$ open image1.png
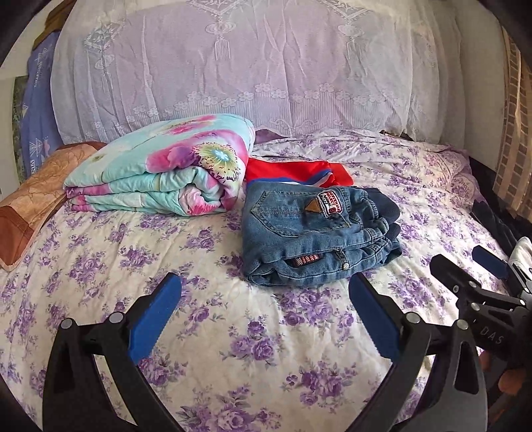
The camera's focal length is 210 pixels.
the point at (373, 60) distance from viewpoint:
46.5 cm
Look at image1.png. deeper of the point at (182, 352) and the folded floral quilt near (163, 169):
the folded floral quilt near (163, 169)
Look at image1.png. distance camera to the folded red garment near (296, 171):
48.5 cm
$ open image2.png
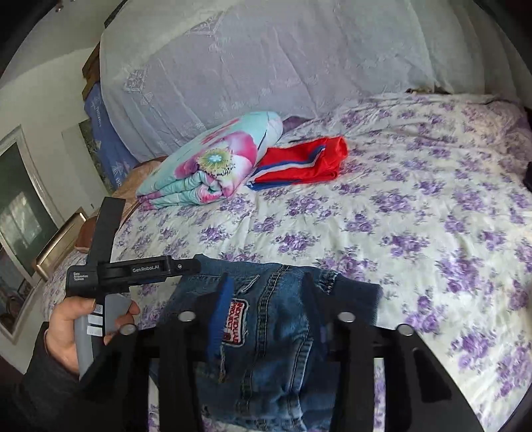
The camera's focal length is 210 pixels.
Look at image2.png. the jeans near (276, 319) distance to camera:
14.6 cm
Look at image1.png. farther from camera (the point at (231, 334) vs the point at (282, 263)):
the point at (282, 263)
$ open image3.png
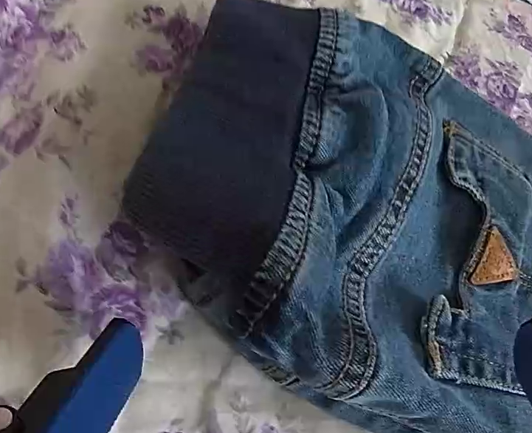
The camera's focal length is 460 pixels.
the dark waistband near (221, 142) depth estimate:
12.8 cm
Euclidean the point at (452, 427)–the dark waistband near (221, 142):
10.9 cm
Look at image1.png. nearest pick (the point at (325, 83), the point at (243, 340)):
the point at (243, 340)
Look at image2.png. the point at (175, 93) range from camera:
68.5 cm
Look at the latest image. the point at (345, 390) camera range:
10.9 cm
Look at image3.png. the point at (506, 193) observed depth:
17.0 cm
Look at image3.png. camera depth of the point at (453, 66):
24.6 cm
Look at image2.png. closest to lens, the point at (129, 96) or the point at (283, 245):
the point at (283, 245)
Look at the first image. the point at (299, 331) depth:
18.6 cm
